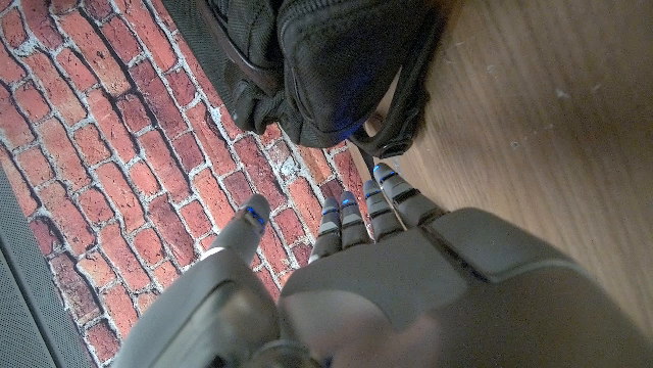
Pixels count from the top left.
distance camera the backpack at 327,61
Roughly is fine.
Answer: approx. 9 centimetres
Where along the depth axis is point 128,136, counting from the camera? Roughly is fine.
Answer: approx. 59 centimetres
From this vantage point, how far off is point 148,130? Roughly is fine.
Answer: approx. 59 centimetres
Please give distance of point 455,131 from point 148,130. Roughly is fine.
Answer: approx. 69 centimetres
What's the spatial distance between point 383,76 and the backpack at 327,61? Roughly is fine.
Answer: approx. 5 centimetres
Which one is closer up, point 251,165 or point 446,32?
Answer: point 446,32
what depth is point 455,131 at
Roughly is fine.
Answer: approx. 19 centimetres
